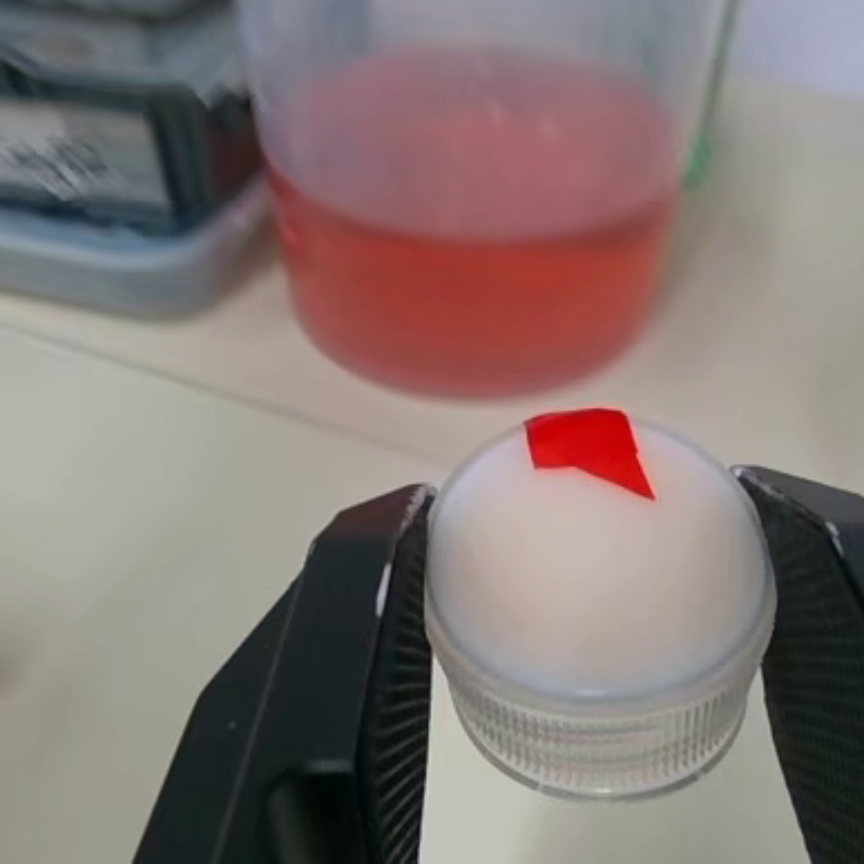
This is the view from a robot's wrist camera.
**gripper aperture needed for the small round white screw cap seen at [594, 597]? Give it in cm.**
Something like 3.4 centimeters.

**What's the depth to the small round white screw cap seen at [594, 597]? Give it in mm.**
Its depth is about 80 millimeters.

